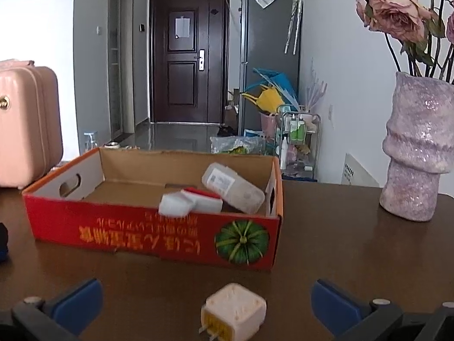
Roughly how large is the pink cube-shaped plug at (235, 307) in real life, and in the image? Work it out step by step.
True span: about 5.2 cm
Edges: (217, 340), (247, 288)
Apparent span = sqrt((247 - 217)^2 + (340 - 288)^2) = 60 px
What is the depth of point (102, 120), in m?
3.237
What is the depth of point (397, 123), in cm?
43.8
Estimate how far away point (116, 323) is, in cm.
27.4
